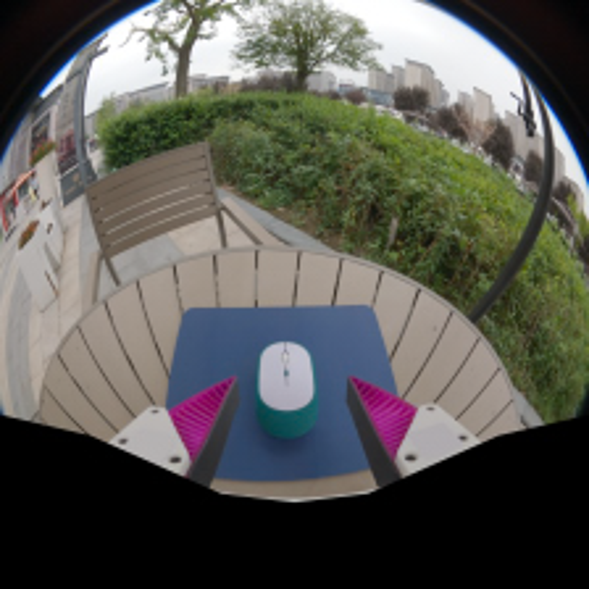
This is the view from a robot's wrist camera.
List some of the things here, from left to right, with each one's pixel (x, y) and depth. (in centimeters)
- brown slatted chair: [164, 193], 62.6 cm
- blue mouse pad: [214, 345], 25.5 cm

